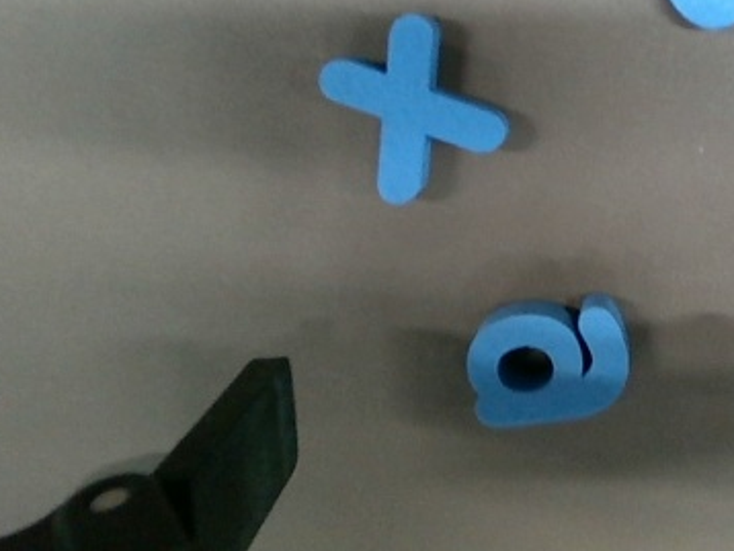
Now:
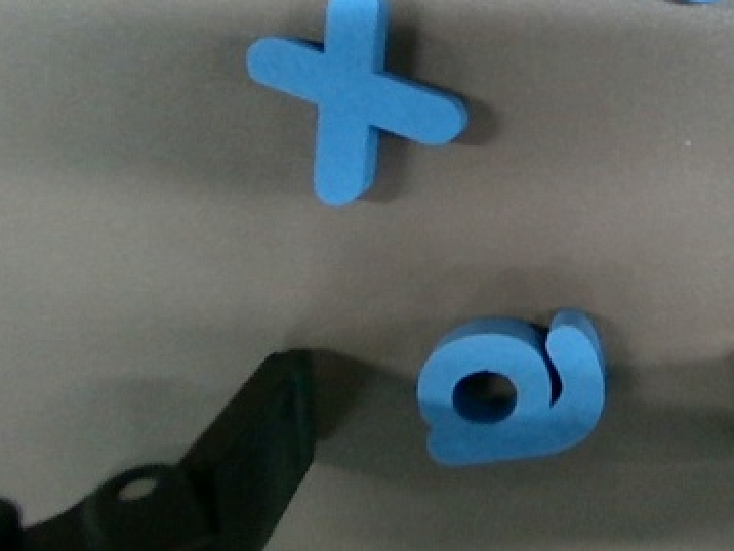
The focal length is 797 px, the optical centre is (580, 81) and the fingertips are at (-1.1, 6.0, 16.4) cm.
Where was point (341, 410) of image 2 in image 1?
[398, 374]
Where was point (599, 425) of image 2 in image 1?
[625, 390]
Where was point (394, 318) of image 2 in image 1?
[446, 298]
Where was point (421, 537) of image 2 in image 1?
[470, 486]
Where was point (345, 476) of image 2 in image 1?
[404, 432]
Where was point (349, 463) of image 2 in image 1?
[407, 421]
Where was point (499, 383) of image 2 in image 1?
[537, 355]
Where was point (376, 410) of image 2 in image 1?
[430, 377]
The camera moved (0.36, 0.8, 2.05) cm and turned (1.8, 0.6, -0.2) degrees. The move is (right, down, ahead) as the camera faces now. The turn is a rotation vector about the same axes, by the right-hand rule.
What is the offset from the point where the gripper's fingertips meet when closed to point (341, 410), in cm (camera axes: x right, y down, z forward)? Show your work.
Match in image 1: (398, 374)
Lens distortion: small
With the camera's turn undone = (398, 374) rotated by (-1.8, -0.6, 0.2) degrees = (386, 403)
Parallax in x = 386 - 341 = 45 px
Pixels from centre = 386 - 580 = -194 px
Depth = (focal length * move right - pixels from centre * move ahead) / parallax = (797 * 0.36 - (-194) * 2.05) / 45 = (286.92 - (-397.7)) / 45 = 684.62 / 45 = 15.2 cm
Right of the camera = (x - centre x) * depth / focal length = (341 - 580) * 15.2 / 797 = -4.6 cm
Down from the camera = (y - centre y) * depth / focal length = (410 - 81) * 15.2 / 797 = 6.3 cm
From the fingertips = (right, down, depth) - fingertips = (-4.6, 6.3, 15.2) - (-1.1, 6.0, 16.4) = (-3.5, 0.3, -1.2) cm
Would the fingertips close on that exact spot? maybe
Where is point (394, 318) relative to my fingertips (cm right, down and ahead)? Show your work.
Match in image 1: (446, 298)
Lens distortion: small
With the camera's turn undone = (446, 298) rotated by (-1.8, -0.6, 0.2) degrees = (435, 325)
Parallax in x = 435 - 394 = 41 px
Pixels from centre = 435 - 580 = -145 px
Depth = (focal length * move right - pixels from centre * move ahead) / parallax = (797 * 0.36 - (-145) * 2.05) / 41 = (286.92 - (-297.25)) / 41 = 584.17 / 41 = 14.2 cm
Right of the camera = (x - centre x) * depth / focal length = (394 - 580) * 14.2 / 797 = -3.3 cm
Down from the camera = (y - centre y) * depth / focal length = (318 - 81) * 14.2 / 797 = 4.2 cm
From the fingertips = (right, down, depth) - fingertips = (-3.3, 4.2, 14.2) - (-1.1, 6.0, 16.4) = (-2.2, -1.8, -2.2) cm
Would the fingertips close on that exact spot? no
